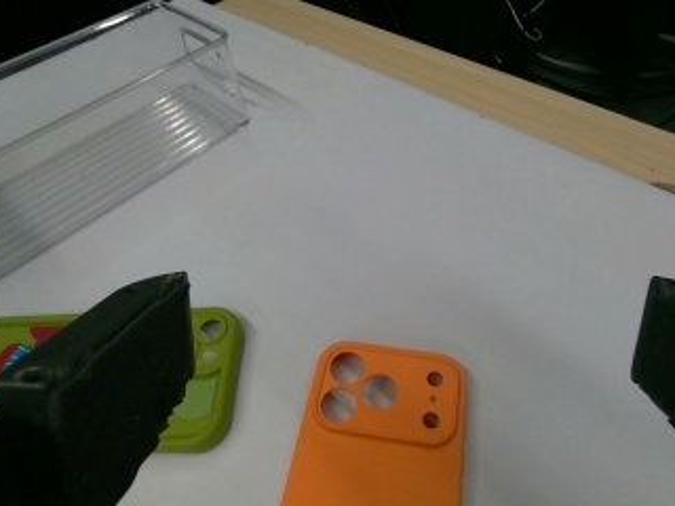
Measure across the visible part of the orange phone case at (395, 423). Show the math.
True size ≈ 7.5 cm
Opposite edges: (302, 423), (465, 423)
Size in the image = 465 − 302 = 163 px
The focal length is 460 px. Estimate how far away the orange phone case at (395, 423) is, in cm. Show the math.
Distance from the camera = focal length × true size / size in the image = 460 × 7.5 / 163 = 21.2 cm
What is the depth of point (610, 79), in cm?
139.2
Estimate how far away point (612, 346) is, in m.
0.24
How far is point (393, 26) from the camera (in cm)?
143.9
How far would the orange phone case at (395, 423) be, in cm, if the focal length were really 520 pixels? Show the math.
Distance from the camera = focal length × true size / size in the image = 520 × 7.5 / 163 = 23.9 cm
